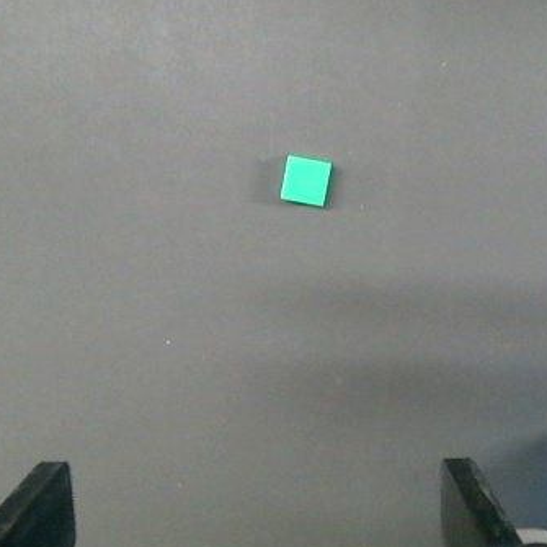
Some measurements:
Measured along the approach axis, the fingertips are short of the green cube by 36.2 cm.
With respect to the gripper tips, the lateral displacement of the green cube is 1.5 cm to the right.
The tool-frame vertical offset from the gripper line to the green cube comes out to 10.0 cm up.
